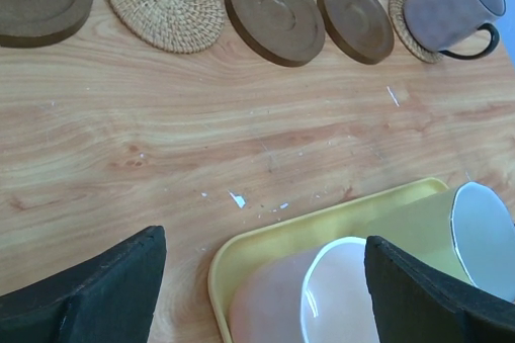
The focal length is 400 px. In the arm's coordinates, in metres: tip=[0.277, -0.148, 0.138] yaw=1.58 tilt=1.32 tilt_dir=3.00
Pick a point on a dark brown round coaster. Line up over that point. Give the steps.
Dark brown round coaster: at (273, 13)
Spot straight below the gripper: (161, 286)
Gap right in the image ≈ 0.069 m
Gap up in the image ≈ 0.262 m
Image right, in the arm's axes = (cos(yaw), sin(yaw)) = (cos(1.58), sin(1.58)) = (-0.009, 1.000)
Image up, in the arm's axes = (-sin(yaw), cos(yaw)) = (-1.000, -0.009)
Move = gap right × image right + gap up × image up = 0.069 × (-0.009, 1.000) + 0.262 × (-1.000, -0.009) = (-0.263, 0.067) m
New position = tip + move = (0.277, -0.148) + (-0.263, 0.067) = (0.014, -0.081) m
Length of the move = √((-0.263)² + 0.067²) = 0.271 m
Lined up before the move (within 0.02 m)? 0.271 ≥ 0.02, so no
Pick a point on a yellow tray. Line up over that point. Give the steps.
Yellow tray: at (249, 251)
Spot straight below the gripper: (161, 286)
Gap right in the image ≈ 0.060 m
Gap up in the image ≈ 0.031 m
Image right, in the arm's axes = (cos(yaw), sin(yaw)) = (cos(1.58), sin(1.58)) = (-0.009, 1.000)
Image up, in the arm's axes = (-sin(yaw), cos(yaw)) = (-1.000, -0.009)
Move = gap right × image right + gap up × image up = 0.060 × (-0.009, 1.000) + 0.031 × (-1.000, -0.009) = (-0.032, 0.060) m
New position = tip + move = (0.277, -0.148) + (-0.032, 0.060) = (0.245, -0.088) m
Length of the move = √((-0.032)² + 0.060²) = 0.068 m
Lined up before the move (within 0.02 m)? 0.068 ≥ 0.02, so no
